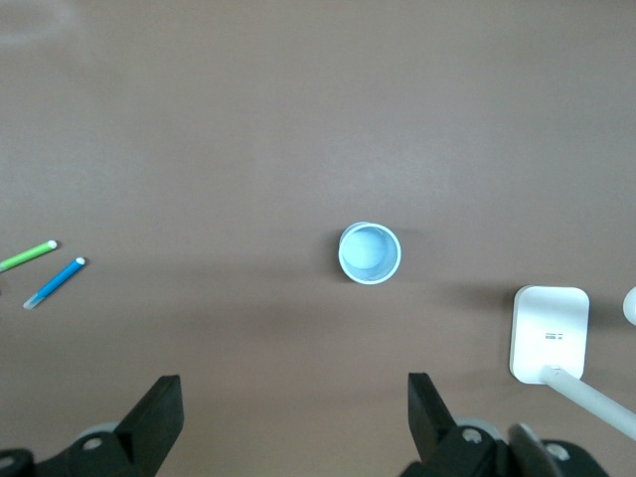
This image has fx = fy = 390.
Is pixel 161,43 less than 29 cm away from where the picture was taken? no
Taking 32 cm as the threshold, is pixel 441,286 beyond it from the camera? yes
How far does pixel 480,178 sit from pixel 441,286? 19.3 cm
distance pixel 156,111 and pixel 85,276 31.3 cm
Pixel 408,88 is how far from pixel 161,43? 41.8 cm
